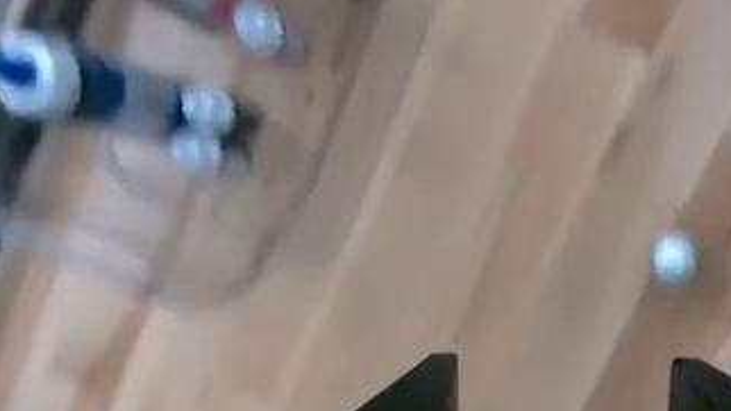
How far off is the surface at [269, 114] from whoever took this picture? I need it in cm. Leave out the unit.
38.9
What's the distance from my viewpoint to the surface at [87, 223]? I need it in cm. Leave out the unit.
42.3
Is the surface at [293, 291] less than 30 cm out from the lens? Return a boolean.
False
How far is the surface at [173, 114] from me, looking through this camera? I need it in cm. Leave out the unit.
37.6
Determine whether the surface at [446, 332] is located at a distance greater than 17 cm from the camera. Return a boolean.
True
